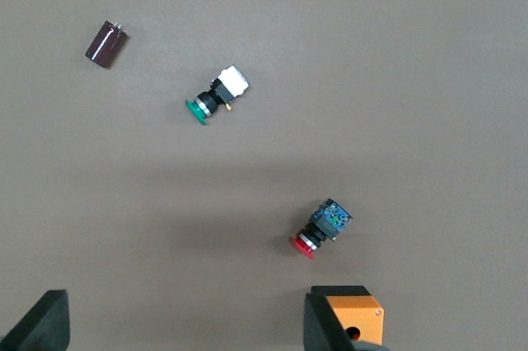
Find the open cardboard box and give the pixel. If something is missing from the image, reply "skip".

skip

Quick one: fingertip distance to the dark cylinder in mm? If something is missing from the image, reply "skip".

Around 398 millimeters

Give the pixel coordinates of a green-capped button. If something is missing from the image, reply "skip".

(x=217, y=96)

